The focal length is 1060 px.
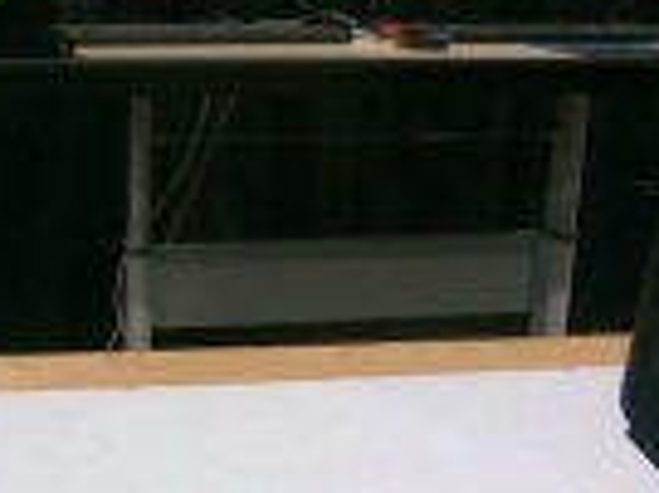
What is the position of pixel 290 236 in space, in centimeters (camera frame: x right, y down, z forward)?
(-9.7, -2.1, 245.5)

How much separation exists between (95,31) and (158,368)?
3.730 ft

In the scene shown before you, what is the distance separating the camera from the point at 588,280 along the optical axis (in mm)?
2701

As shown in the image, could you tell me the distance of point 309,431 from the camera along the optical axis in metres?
0.427

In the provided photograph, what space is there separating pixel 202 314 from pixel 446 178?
0.740m

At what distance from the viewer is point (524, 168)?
251.3 centimetres

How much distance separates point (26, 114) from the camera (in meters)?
2.033

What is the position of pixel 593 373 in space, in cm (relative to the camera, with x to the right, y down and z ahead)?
(11.7, 5.9, 51.9)

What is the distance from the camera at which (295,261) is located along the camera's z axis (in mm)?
2035

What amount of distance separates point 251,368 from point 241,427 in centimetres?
12.4

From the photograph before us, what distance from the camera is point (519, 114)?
246.1 centimetres

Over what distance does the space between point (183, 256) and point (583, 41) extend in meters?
0.764

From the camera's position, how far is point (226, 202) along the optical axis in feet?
7.901

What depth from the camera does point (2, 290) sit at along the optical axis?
2.105 m

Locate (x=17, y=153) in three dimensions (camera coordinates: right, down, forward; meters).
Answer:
(-0.621, -0.187, 2.051)

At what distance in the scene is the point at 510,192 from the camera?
252.0 cm

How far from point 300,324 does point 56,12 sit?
2.547 ft
